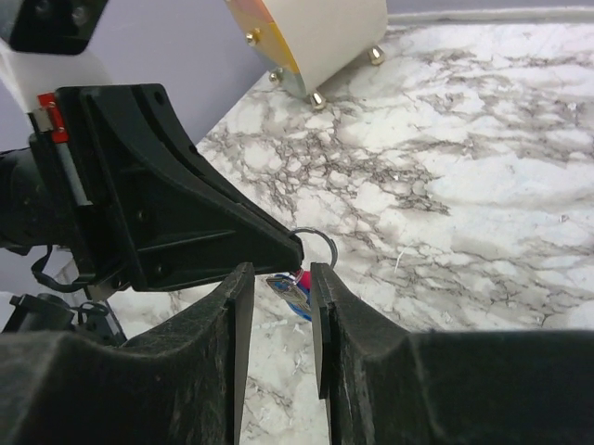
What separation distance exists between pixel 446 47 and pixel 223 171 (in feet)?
1.38

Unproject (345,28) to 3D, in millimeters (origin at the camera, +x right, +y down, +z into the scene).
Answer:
(69, -286, 530)

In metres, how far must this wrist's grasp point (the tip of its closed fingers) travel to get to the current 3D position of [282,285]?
0.05

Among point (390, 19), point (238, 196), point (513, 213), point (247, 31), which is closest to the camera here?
point (238, 196)

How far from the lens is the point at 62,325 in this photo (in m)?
0.46

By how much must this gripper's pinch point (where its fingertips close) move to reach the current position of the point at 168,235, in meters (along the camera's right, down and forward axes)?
(-0.060, -0.013, 0.037)

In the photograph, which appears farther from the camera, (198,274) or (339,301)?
(198,274)

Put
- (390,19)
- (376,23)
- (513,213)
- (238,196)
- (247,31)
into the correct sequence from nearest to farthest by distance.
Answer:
(238,196) < (513,213) < (376,23) < (247,31) < (390,19)

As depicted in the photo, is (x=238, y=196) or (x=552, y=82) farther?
(x=552, y=82)

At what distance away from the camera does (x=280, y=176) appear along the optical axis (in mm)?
576

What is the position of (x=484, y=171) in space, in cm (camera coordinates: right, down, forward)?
(20.9, -5.9, 41.0)

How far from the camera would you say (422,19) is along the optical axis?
64.5 cm

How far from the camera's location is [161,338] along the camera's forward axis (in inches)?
2.99

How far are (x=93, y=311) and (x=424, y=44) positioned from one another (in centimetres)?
68.7

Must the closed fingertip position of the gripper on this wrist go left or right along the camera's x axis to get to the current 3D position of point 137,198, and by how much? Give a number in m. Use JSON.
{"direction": "left", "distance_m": 0.072}

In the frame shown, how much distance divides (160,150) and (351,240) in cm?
30.5

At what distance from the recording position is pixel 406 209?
0.43 m

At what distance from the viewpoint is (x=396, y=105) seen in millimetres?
542

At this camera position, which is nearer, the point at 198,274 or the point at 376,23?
the point at 198,274

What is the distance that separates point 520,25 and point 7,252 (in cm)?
93.2

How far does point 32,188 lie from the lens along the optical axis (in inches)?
6.95

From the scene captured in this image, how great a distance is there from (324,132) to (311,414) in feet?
1.34

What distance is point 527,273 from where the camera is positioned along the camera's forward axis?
33.0 centimetres

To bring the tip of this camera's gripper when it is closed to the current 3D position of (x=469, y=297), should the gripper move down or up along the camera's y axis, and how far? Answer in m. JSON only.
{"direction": "down", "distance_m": 0.051}

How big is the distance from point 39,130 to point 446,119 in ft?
1.51

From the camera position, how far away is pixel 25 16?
14.4 cm

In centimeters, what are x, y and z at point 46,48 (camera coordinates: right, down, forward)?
(-11.0, -7.6, 15.7)
